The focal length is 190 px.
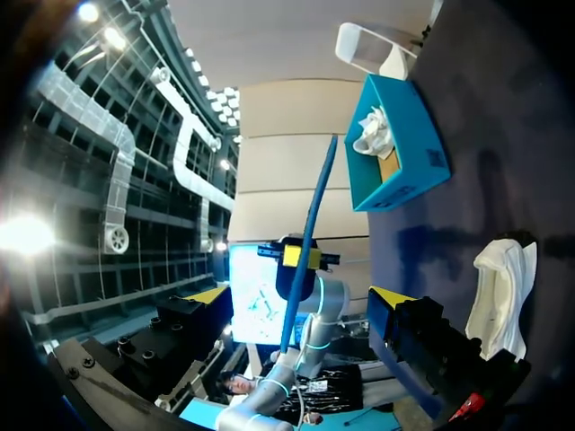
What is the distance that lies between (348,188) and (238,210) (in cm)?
134.1

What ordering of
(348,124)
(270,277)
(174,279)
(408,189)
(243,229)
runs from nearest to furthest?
1. (408,189)
2. (270,277)
3. (243,229)
4. (348,124)
5. (174,279)

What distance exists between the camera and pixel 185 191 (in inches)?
174.45

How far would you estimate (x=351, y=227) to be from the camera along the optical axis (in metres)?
1.999

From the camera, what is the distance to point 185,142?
3876mm

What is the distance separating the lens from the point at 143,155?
2.875 m

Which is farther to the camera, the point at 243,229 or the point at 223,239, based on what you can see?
the point at 223,239

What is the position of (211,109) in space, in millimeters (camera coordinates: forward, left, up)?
(4540, 2690, 3382)

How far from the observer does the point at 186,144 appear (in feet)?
12.842

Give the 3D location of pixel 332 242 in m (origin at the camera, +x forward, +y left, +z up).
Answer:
(1.936, -0.335, -0.229)

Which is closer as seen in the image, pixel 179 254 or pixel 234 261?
pixel 234 261

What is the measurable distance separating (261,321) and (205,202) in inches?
174.86

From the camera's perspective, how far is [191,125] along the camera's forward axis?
3955mm

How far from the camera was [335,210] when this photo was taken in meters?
2.099

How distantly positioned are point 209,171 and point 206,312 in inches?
250.29

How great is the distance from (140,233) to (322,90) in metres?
4.411

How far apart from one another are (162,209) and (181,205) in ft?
2.614

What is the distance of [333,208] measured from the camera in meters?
2.115

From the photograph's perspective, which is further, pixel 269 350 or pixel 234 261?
pixel 269 350

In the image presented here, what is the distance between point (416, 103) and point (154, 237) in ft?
16.202

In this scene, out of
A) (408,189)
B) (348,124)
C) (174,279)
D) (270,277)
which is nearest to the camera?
(408,189)

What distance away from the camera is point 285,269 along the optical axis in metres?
0.309

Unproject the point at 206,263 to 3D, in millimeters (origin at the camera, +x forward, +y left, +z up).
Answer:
(5643, 3141, -1426)
